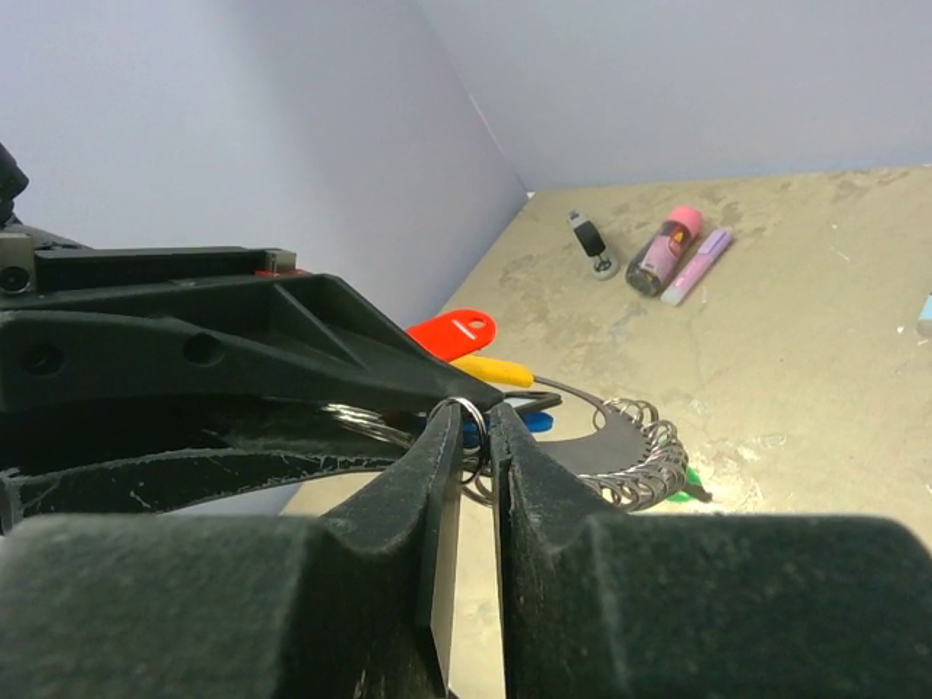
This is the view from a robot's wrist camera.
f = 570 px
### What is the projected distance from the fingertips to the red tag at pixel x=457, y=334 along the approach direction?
about 0.045 m

